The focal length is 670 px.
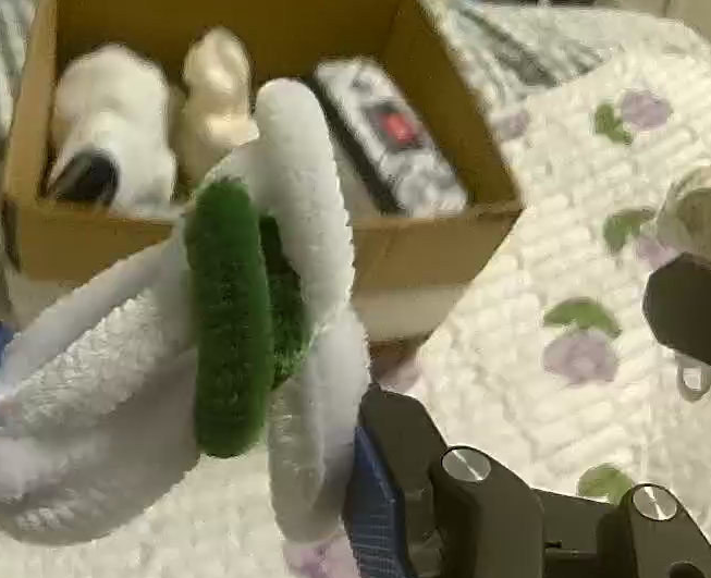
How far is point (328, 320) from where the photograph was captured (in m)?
0.100

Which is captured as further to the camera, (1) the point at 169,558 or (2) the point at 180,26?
(2) the point at 180,26

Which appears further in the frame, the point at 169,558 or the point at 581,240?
the point at 581,240

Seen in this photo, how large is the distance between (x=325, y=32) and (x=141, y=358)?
1.105 ft

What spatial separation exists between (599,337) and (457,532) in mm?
327

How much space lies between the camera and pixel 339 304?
0.326ft

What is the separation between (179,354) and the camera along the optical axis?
94 mm

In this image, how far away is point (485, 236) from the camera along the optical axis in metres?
0.287

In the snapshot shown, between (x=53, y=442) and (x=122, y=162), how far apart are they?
0.217 metres

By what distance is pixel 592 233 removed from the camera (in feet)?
1.417

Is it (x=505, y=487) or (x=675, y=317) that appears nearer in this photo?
(x=505, y=487)

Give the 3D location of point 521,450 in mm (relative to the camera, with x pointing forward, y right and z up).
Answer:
(329, 87, -82)

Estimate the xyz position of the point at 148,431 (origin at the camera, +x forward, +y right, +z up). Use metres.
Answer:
(0.094, -0.029, -0.021)

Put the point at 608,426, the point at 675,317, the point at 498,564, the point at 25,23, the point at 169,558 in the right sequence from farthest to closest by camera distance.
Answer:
1. the point at 25,23
2. the point at 608,426
3. the point at 169,558
4. the point at 675,317
5. the point at 498,564

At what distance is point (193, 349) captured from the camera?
9.5cm

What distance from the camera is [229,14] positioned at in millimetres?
358

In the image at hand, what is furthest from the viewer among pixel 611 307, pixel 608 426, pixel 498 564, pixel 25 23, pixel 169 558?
pixel 25 23

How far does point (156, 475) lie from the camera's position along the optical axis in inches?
3.75

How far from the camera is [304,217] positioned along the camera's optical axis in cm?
9.5

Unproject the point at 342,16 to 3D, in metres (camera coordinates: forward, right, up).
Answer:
(0.381, -0.003, 0.161)

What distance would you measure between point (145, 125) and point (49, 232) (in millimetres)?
119

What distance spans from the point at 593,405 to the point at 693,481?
7.6cm

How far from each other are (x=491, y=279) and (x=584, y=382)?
8.8 cm
